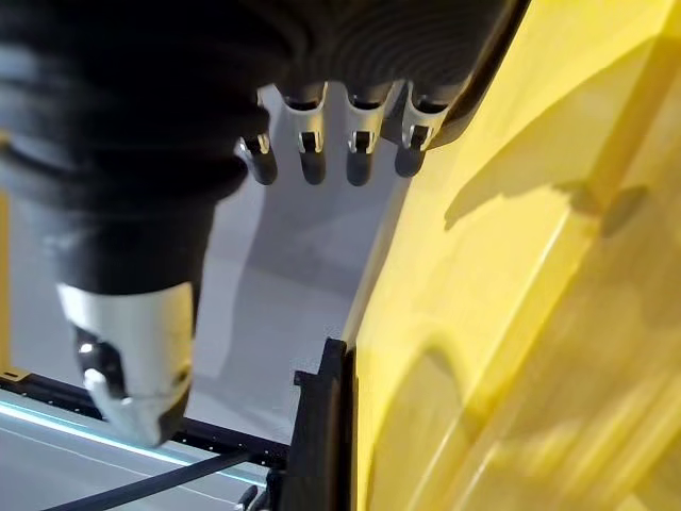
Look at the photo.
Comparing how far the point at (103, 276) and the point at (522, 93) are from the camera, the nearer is the point at (103, 276).
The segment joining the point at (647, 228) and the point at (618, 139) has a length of 2.4cm.
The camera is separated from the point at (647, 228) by 8.6cm.
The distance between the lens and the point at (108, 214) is 6.2cm.
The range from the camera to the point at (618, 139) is 8.3cm.
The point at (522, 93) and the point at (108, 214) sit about 16.5cm from each other.
